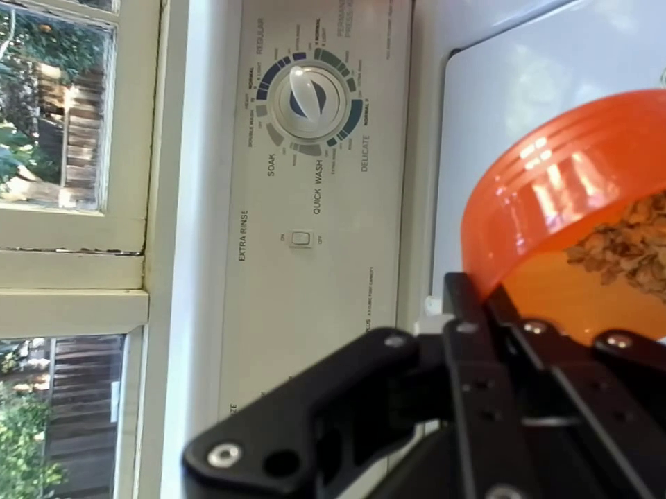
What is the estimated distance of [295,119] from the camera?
44.2 cm

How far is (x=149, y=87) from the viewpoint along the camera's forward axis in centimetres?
66.0

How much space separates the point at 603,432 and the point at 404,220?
0.388 m

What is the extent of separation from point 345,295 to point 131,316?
307 mm

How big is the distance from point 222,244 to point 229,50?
16.7 cm

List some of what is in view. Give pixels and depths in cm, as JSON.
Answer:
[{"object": "orange cup", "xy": [581, 159], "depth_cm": 13.0}]

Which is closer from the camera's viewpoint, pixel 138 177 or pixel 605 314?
pixel 605 314

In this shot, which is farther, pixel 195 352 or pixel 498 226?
pixel 195 352

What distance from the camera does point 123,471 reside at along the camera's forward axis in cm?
65.5

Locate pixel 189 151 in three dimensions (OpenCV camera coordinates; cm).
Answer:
(-12.7, -8.8, 46.7)

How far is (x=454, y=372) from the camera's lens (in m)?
0.099

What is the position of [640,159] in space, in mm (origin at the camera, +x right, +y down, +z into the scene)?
(77, -23, 121)

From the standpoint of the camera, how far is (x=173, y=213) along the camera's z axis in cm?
63.8

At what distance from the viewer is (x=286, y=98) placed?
443 mm

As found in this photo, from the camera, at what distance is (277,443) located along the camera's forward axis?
8.9 centimetres

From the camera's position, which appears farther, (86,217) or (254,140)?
(86,217)

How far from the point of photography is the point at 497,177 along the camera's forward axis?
15.3cm
